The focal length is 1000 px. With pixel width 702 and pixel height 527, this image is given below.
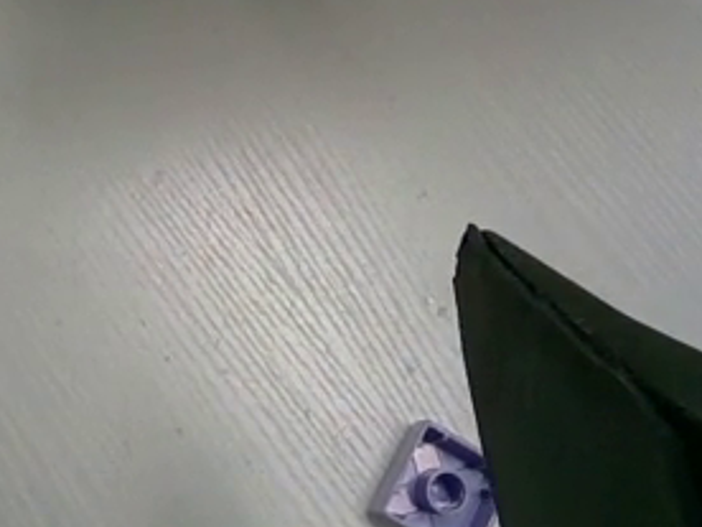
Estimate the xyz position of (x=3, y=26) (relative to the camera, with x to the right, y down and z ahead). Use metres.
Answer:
(-0.128, -0.087, 0.348)

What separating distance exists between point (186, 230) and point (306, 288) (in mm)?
46

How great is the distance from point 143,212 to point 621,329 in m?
0.254

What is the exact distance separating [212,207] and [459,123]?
95 millimetres

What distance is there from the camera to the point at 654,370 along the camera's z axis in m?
0.099

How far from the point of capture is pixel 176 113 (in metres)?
0.351

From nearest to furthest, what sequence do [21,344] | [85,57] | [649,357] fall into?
[649,357]
[21,344]
[85,57]

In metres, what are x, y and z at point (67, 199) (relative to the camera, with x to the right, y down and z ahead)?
(-0.099, -0.022, 0.339)

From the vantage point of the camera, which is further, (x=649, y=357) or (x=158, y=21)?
(x=158, y=21)

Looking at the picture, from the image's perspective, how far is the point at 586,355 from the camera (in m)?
0.102

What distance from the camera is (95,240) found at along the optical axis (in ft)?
1.106

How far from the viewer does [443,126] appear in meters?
0.366

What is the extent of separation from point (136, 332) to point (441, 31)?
15.8cm

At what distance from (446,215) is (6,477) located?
17.2 cm

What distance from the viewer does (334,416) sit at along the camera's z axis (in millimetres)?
338

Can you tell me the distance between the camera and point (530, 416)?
121 millimetres

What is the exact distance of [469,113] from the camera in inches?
14.50

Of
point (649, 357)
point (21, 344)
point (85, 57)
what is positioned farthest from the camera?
point (85, 57)

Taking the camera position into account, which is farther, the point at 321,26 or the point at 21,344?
the point at 321,26

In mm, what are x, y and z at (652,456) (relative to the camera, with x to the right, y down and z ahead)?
(25, 16, 88)

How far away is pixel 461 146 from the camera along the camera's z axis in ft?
1.198

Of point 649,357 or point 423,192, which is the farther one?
point 423,192

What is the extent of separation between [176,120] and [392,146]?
0.257 feet
